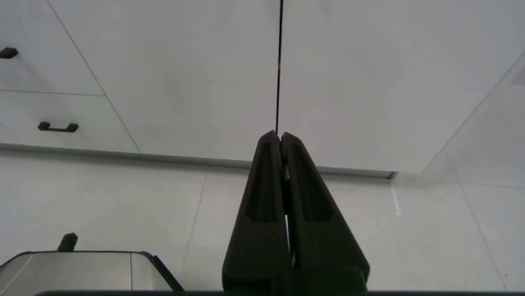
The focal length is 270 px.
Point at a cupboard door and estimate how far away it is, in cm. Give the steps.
Location: (369, 74)
Edges: (282, 86), (493, 86)
Size in the image = 493 − 282 = 211 px
Physical size ≈ 35.1 cm
Depth = focal length × physical size / size in the image = 270 × 35.1 / 211 = 44.9 cm
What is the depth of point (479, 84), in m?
0.444
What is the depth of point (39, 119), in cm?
67.9
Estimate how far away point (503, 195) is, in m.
0.749
